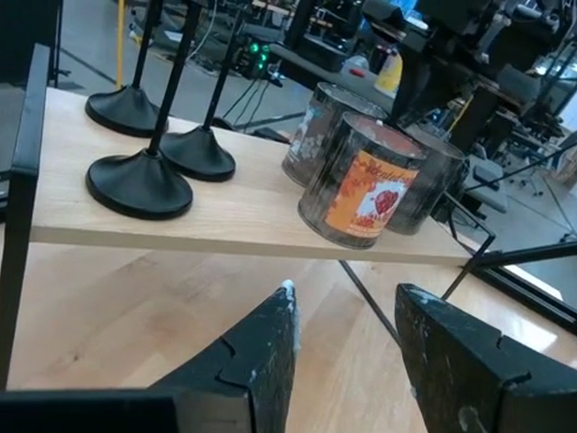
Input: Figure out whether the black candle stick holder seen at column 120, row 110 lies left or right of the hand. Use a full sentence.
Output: With the gripper as reference, the black candle stick holder seen at column 120, row 110 sits to the left.
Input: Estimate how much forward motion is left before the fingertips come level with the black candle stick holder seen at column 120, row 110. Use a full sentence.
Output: Projected onto the approach axis, the distance from the fingertips to the black candle stick holder seen at column 120, row 110 comes to 25.7 cm.
